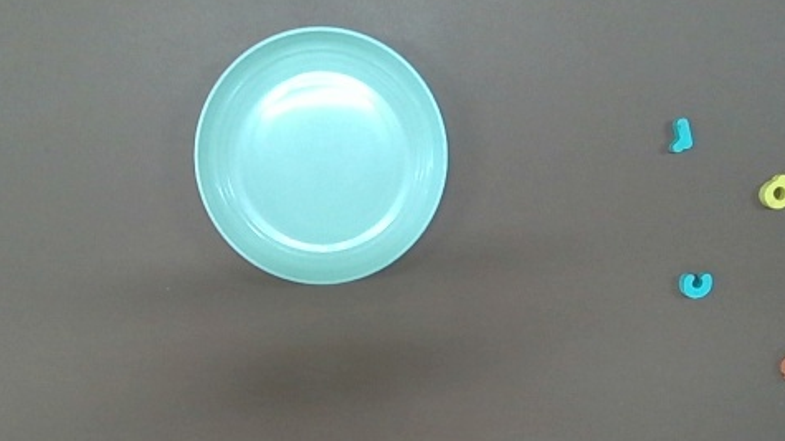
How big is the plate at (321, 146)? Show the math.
Actual size ≈ 19.7 cm
Opposite edges: (321, 27), (321, 283)
Size in the image = 283 - 27 = 256 px
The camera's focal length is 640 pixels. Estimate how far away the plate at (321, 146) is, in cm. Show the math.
Depth = focal length · actual size / size in the image = 640 · 19.7 / 256 = 49.2 cm
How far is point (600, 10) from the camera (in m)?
0.49
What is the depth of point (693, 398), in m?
0.57
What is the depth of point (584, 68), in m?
0.51
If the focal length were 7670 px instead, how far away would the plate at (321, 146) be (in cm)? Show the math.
Depth = focal length · actual size / size in the image = 7670 · 19.7 / 256 = 590.2 cm
